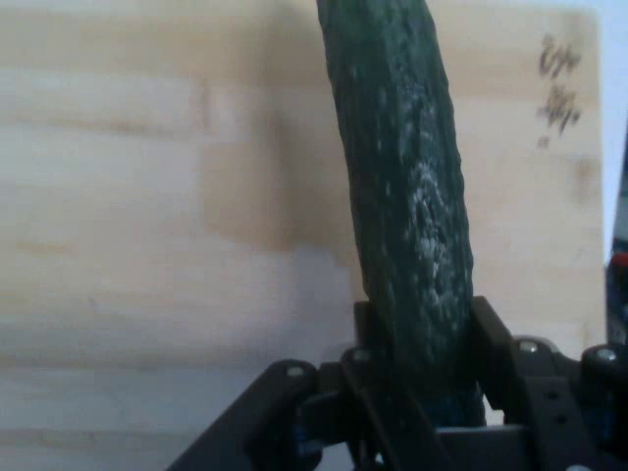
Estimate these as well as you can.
1. I'm trying to figure out if the spot at (469,176) or the cucumber at (402,196) is closer to the camera. Which?
Going with the cucumber at (402,196).
2. Camera-to-spot at (150,26) range?
The depth is 25.2 cm.
3. How far is the cucumber at (402,196) from the spot at (368,104)?
2.8 cm or so.
4. Please tell me the depth of the spot at (457,232) as seen from the camera.
Somewhere near 16.8 cm.
